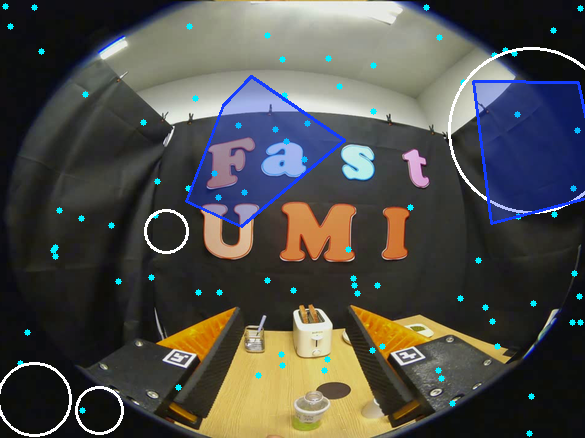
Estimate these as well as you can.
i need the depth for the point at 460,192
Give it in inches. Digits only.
41.0
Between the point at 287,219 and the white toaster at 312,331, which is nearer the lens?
white toaster at 312,331
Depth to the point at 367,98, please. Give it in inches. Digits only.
61.8
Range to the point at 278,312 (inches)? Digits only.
33.4
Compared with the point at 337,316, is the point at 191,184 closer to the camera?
Nope.
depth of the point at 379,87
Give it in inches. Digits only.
66.9
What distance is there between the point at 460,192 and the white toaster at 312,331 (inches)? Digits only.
55.3
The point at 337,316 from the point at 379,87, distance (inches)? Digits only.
104.2
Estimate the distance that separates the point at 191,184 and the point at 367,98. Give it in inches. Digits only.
73.7
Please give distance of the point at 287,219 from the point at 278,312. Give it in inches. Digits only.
20.3
